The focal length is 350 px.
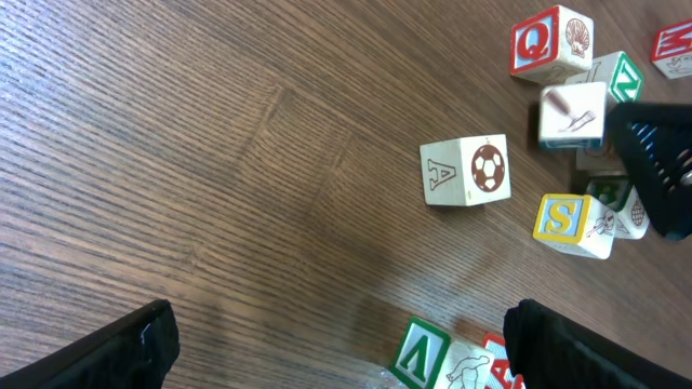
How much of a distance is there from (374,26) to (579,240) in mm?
158

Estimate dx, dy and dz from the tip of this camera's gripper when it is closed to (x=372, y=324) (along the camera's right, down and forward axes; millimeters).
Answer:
(13, 28, 73)

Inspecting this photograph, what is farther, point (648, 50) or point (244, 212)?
point (648, 50)

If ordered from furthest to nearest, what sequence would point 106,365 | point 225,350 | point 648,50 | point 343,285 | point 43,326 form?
1. point 648,50
2. point 343,285
3. point 225,350
4. point 43,326
5. point 106,365

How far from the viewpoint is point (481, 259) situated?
19.9 centimetres

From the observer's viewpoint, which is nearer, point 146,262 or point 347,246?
point 146,262

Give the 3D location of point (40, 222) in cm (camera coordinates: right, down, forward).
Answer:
(-10.0, 0.9, 11.3)

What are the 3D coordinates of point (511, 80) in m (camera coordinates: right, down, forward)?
(0.099, -0.069, 0.208)

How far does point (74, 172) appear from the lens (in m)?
0.117

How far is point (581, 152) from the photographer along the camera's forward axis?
0.234 meters

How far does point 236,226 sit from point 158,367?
0.061 meters

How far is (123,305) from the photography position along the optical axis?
123mm

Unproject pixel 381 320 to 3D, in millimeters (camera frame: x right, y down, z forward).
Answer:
(17, 61, 170)

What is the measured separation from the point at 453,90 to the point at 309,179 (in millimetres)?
96

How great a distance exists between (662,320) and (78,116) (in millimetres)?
420

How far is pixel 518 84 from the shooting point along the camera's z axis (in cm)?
21.1

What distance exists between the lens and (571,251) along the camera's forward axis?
21.3cm

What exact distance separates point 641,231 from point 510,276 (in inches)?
3.60

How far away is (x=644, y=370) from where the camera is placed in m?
0.059

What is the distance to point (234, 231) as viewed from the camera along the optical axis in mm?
139

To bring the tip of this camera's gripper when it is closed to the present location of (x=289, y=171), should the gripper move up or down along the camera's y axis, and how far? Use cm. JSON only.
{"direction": "up", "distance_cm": 4.4}

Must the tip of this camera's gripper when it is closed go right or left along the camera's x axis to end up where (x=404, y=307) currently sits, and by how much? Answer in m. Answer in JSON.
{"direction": "right", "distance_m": 0.030}

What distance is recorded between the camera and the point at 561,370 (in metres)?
0.078

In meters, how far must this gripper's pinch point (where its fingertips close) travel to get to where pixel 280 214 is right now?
0.064

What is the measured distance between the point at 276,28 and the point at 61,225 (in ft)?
0.353

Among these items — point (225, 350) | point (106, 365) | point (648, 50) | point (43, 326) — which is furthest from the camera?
point (648, 50)
